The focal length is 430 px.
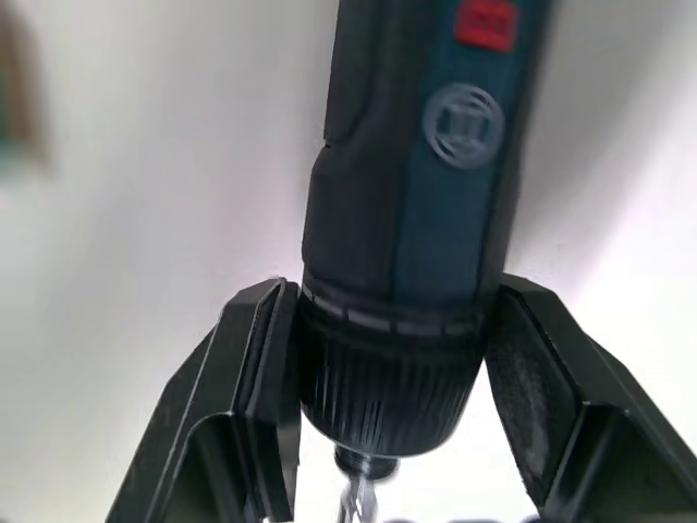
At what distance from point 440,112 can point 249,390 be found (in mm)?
50

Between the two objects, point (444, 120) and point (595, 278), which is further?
point (595, 278)

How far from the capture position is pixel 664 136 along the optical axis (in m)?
0.11

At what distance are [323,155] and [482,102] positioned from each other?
2.8 centimetres

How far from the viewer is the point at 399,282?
0.231 feet

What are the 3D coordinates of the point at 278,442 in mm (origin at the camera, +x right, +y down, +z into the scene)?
(-10, 26, 59)

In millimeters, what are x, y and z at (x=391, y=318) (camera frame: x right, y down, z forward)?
(7, 10, 72)

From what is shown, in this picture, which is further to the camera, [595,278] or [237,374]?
[595,278]

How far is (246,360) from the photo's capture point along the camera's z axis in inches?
2.58

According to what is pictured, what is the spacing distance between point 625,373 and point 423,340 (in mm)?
31

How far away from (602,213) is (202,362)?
0.11 metres

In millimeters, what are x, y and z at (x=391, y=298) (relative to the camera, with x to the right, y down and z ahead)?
(7, 7, 71)

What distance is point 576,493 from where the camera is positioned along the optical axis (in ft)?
0.21

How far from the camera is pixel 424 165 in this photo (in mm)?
66

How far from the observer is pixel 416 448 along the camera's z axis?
0.08 meters

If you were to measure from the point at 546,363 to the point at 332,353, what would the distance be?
0.117ft

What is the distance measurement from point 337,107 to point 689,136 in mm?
95

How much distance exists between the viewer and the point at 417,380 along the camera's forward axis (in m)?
0.08

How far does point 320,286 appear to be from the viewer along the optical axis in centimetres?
7.7

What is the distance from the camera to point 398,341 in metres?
0.07
